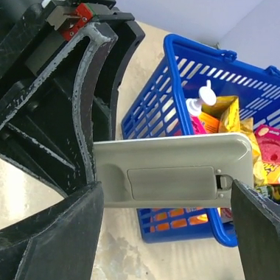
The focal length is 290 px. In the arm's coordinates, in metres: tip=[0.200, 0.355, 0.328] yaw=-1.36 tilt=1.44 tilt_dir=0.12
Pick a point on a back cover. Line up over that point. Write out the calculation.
Back cover: at (171, 182)
Where the gripper would land: (27, 267)
Error right in the picture ≈ 0.018 m
Error up in the picture ≈ 0.016 m
Picture right, in the arm's axes = (cos(yaw), sin(yaw)) = (cos(-1.36), sin(-1.36)) = (0.209, -0.978)
Picture up, in the arm's axes = (-sin(yaw), cos(yaw)) = (0.978, 0.209)
Move = error right * picture right + error up * picture up = 0.018 * (0.209, -0.978) + 0.016 * (0.978, 0.209) = (0.019, -0.014) m
New position = tip + move = (0.200, 0.355) + (0.019, -0.014) = (0.219, 0.341) m
Length of the move = sqrt(0.019^2 + (-0.014)^2) = 0.024 m
Lined up already (within 0.02 m)? 0.024 >= 0.02, so no
